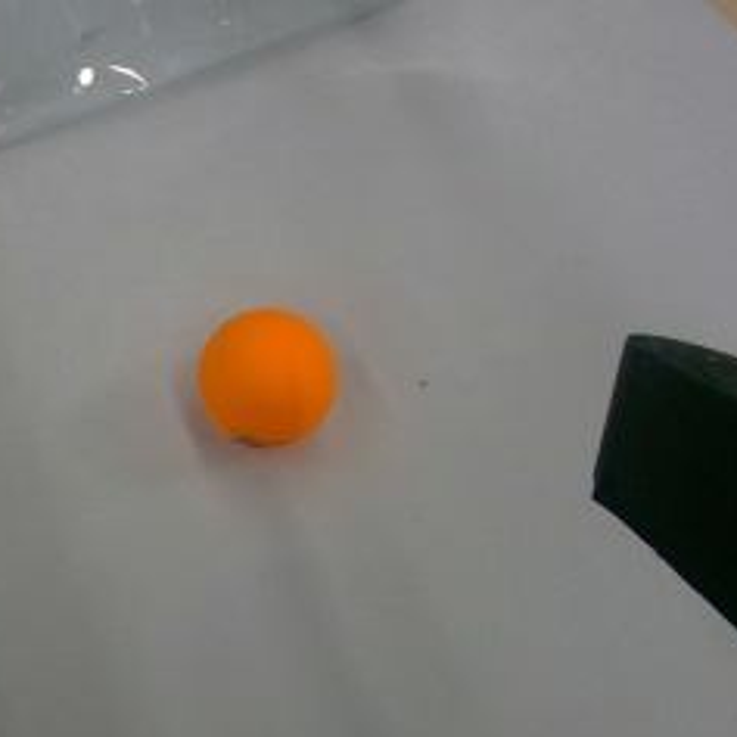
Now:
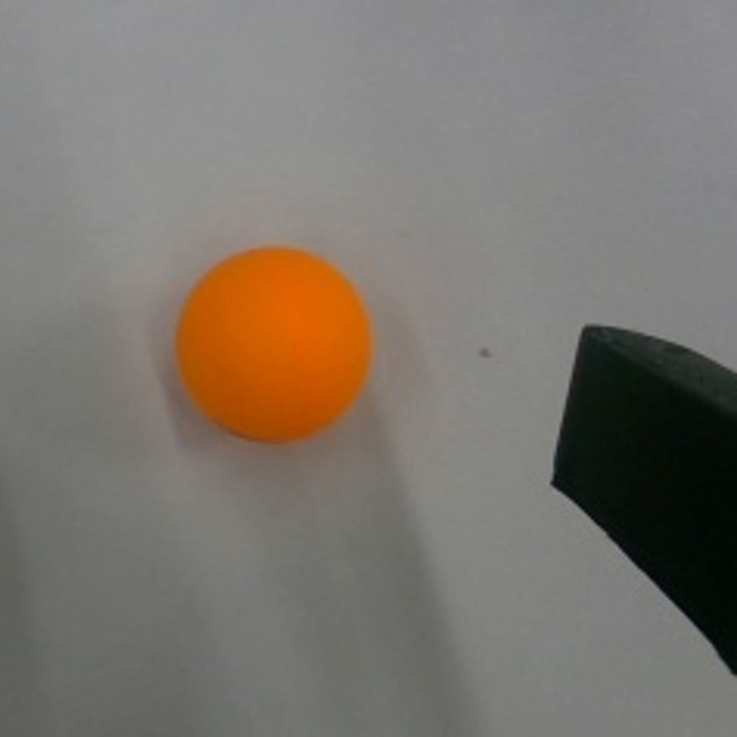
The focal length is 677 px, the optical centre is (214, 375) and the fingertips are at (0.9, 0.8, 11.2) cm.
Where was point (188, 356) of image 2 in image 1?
[207, 385]
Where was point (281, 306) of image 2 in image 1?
[272, 340]
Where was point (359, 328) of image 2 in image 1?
[328, 363]
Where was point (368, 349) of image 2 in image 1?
[334, 381]
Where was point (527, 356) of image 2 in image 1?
[455, 384]
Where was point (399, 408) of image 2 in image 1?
[364, 429]
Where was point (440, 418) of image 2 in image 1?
[396, 433]
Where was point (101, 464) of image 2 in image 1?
[141, 488]
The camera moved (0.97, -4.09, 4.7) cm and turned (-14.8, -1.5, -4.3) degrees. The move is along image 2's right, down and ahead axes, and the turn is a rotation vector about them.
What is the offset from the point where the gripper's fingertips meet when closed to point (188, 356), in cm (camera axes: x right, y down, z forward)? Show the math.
Same point in image 1: (207, 385)
Lens distortion: small
Without the rotation = (207, 385) rotated by (14.8, 1.5, 4.3) degrees = (231, 207)
Disparity in y = 207 − 356 = -149 px
Pixels from centre = 207 − 375 = -168 px
Depth = (focal length × move down − pixels from centre × move ahead) ÷ disparity = (677 × (-4.09) − (-168) × 4.7) ÷ (-149) = (-2768.93 − (-789.6)) ÷ (-149) = -1979.33 ÷ (-149) = 13.3 cm
Right of the camera = (x − centre x) × depth ÷ focal length = (188 − 214) × 13.3 ÷ 677 = -0.5 cm
Down from the camera = (y − centre y) × depth ÷ focal length = (356 − 375) × 13.3 ÷ 677 = -0.4 cm
Offset = (right, down, depth) − fingertips = (-0.5, -0.4, 13.3) − (0.9, 0.8, 11.2) = (-1.4, -1.2, 2.1) cm
Is that point where the fingertips would close? no
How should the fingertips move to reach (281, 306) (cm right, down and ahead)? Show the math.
Same point in image 1: (272, 340)
Lens distortion: small
Without the rotation = (272, 340) rotated by (14.8, 1.5, 4.3) degrees = (303, 163)
Disparity in y = 163 − 306 = -143 px
Pixels from centre = 163 − 375 = -212 px
Depth = (focal length × move down − pixels from centre × move ahead) ÷ disparity = (677 × (-4.09) − (-212) × 4.7) ÷ (-143) = (-2768.93 − (-996.4)) ÷ (-143) = -1772.53 ÷ (-143) = 12.4 cm
Right of the camera = (x − centre x) × depth ÷ focal length = (281 − 214) × 12.4 ÷ 677 = 1.2 cm
Down from the camera = (y − centre y) × depth ÷ focal length = (306 − 375) × 12.4 ÷ 677 = -1.3 cm
Offset = (right, down, depth) − fingertips = (1.2, -1.3, 12.4) − (0.9, 0.8, 11.2) = (0.3, -2.1, 1.2) cm
Is that point where the fingertips would close? no
